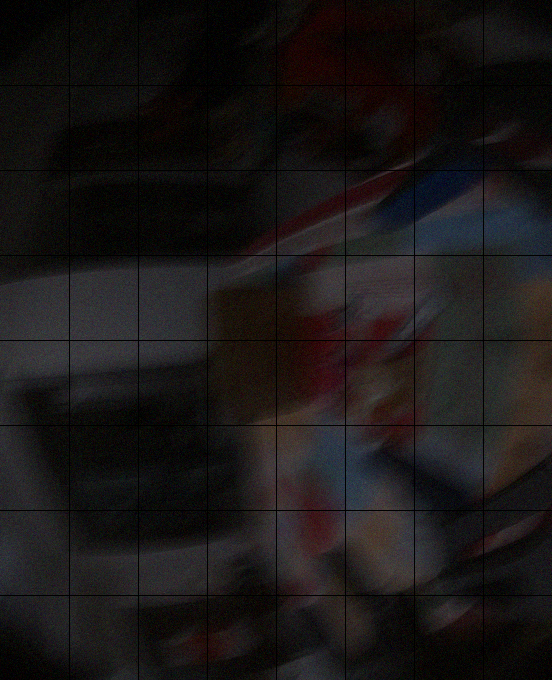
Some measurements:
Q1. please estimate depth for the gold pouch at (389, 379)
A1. 0.26 m

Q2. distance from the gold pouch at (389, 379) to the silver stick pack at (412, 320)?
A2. 0.07 m

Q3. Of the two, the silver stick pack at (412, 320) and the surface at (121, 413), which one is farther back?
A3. the surface at (121, 413)

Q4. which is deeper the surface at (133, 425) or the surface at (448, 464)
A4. the surface at (133, 425)

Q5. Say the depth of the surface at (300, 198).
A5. 1.83 m

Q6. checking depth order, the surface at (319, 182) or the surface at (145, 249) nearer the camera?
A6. the surface at (319, 182)

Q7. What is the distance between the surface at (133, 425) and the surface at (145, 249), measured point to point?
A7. 2.65 m

